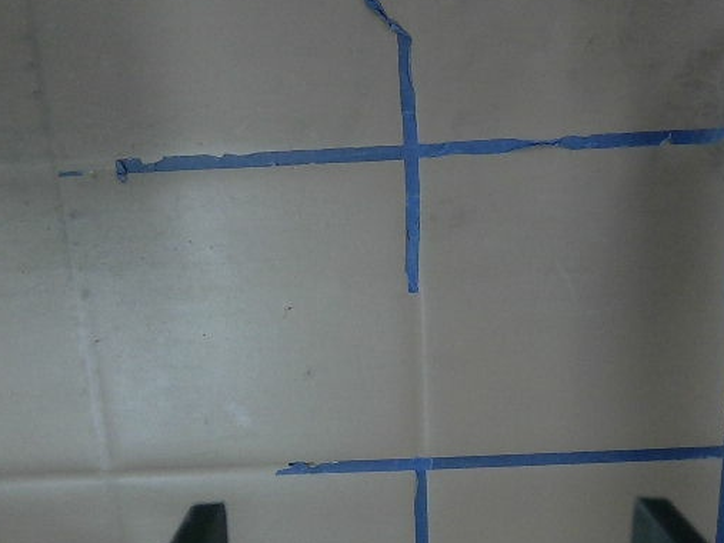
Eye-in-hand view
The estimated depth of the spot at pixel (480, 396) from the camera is 49.9 centimeters.
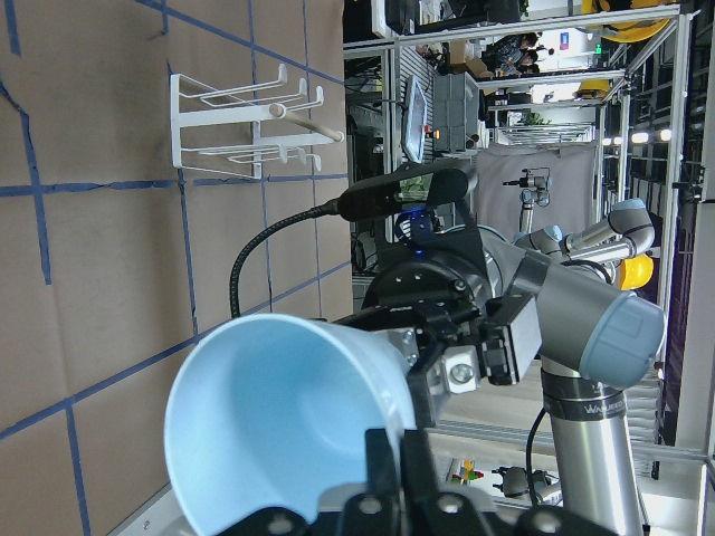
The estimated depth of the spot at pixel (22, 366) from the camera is 53.4 centimeters.
